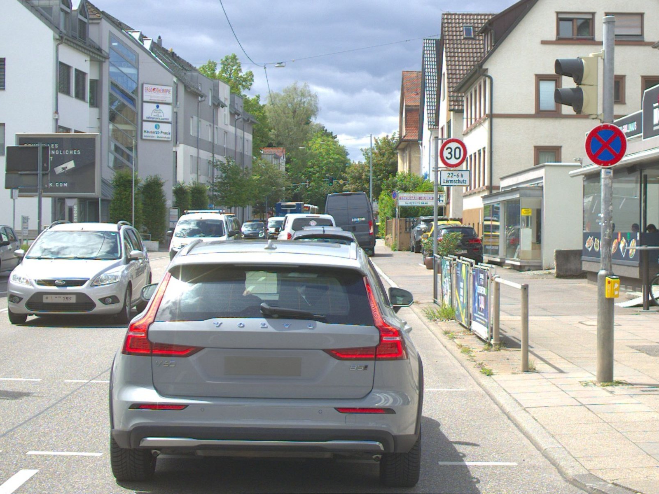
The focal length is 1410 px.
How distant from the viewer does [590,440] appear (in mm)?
10358

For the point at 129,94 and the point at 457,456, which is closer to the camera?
the point at 457,456

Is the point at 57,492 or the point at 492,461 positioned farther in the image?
the point at 492,461

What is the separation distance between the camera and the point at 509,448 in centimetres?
1042

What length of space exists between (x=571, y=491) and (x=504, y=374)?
5871 millimetres

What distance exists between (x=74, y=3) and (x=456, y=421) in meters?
63.0

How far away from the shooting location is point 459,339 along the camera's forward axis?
19238 mm

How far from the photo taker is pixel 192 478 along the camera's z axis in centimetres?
749

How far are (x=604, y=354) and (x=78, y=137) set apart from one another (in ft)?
162

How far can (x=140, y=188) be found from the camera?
71.3 meters

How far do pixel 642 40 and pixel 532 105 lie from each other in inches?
201

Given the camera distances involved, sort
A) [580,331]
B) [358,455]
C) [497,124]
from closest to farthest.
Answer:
1. [358,455]
2. [580,331]
3. [497,124]

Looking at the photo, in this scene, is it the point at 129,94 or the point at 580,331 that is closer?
the point at 580,331

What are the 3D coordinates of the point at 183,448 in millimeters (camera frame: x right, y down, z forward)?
(-769, 1053, 7421)

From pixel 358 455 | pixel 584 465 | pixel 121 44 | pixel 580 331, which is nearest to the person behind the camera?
pixel 358 455

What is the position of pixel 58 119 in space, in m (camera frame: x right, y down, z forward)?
(-13.41, -6.27, 70.01)

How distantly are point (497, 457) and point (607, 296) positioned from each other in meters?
19.8

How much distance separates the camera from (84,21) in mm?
73450

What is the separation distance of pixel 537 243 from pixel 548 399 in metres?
29.2

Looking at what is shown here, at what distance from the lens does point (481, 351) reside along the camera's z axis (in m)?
17.1

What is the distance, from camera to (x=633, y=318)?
22645 mm

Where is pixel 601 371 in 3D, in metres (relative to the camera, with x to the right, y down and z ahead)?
(2.83, 1.30, 14.70)

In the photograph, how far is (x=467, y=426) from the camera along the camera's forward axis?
11.3 meters
